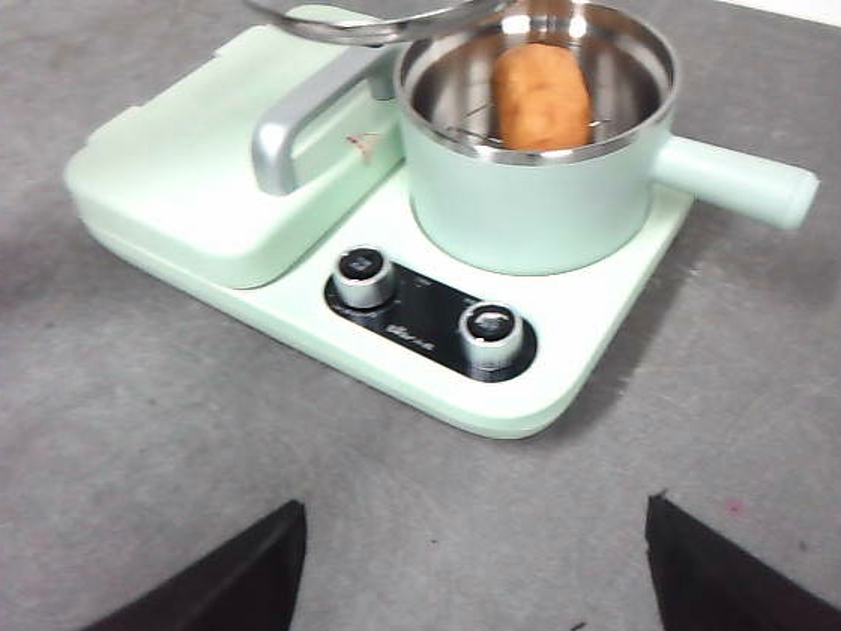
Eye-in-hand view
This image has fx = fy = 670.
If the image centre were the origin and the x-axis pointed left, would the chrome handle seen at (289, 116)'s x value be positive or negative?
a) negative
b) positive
b
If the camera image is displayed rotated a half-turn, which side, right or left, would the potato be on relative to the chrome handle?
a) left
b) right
a
